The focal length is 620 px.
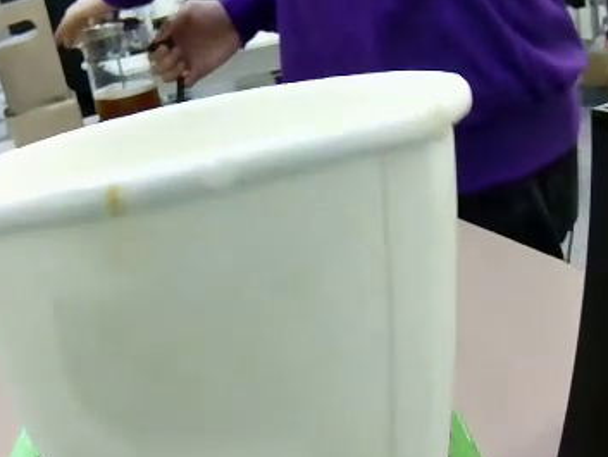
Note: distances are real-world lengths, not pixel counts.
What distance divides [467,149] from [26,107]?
0.523 m

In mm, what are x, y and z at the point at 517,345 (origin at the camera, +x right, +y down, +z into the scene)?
(112, 59, 309)

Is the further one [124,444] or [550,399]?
[550,399]

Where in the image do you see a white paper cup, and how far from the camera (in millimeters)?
(223,349), 69 millimeters

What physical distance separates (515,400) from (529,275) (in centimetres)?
12.1

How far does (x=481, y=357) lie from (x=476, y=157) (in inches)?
11.22

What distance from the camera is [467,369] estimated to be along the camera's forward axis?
11.70 inches

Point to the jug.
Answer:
(121, 71)

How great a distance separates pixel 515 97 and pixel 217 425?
0.505 meters

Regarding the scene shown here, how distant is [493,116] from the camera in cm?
53.1

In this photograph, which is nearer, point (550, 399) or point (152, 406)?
point (152, 406)

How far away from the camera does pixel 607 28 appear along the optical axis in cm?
447.7

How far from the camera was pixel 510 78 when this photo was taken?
1.677ft

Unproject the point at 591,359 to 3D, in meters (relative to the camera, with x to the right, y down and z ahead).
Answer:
(0.099, 0.043, 0.196)

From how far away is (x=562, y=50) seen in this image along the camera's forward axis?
53.5 cm

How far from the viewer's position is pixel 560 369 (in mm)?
287

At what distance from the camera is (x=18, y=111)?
2.332 ft

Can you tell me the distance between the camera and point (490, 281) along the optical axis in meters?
0.371
